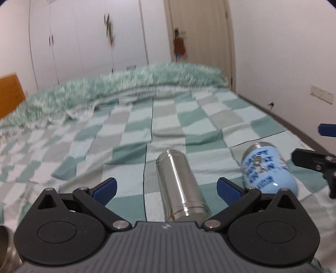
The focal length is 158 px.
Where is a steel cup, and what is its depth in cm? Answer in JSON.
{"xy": [181, 188], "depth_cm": 21.3}
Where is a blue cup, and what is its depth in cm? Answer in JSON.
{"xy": [268, 167], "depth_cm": 19.1}
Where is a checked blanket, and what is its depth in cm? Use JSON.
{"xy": [130, 134], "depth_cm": 49.3}
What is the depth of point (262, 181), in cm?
18.5
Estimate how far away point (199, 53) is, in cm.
184.6
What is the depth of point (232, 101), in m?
0.61
